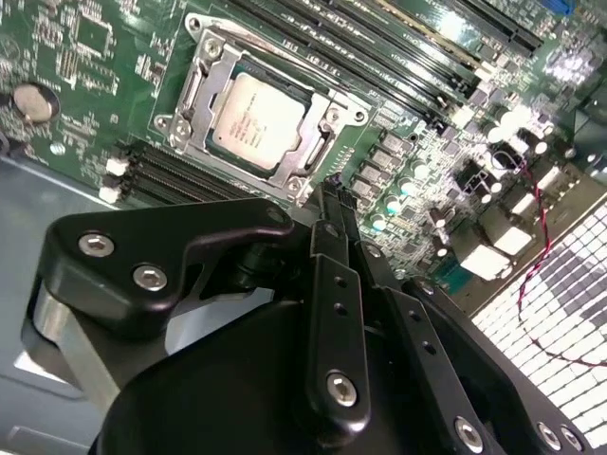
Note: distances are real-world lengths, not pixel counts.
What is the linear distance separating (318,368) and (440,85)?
0.550 feet

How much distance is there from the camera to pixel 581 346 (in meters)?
0.232

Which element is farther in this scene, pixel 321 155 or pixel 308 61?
pixel 321 155

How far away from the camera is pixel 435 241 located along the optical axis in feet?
0.782

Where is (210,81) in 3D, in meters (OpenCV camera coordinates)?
(-0.047, -0.073, 0.190)

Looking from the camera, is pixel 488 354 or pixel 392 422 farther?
pixel 488 354

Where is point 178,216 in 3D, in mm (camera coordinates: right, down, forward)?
(-30, -2, 90)

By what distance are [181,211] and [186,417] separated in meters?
0.050

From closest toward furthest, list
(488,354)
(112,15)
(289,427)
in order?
1. (289,427)
2. (488,354)
3. (112,15)

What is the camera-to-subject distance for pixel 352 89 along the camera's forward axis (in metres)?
0.193

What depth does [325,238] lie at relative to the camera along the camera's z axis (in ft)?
0.377

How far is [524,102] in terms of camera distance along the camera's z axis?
19.2 cm

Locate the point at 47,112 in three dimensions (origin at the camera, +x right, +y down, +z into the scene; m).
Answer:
(-0.141, -0.063, 0.205)

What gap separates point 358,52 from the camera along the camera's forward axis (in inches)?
7.16

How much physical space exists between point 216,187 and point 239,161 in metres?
0.023

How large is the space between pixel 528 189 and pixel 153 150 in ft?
0.697

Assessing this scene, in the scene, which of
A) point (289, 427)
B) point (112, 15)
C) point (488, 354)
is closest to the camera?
point (289, 427)

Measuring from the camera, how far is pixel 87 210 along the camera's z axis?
0.755 feet

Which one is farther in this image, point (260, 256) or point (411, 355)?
point (260, 256)

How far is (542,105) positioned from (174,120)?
0.195 meters

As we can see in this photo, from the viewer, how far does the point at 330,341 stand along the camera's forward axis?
7.2 cm

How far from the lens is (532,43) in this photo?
0.549 ft

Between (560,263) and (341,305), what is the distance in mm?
176
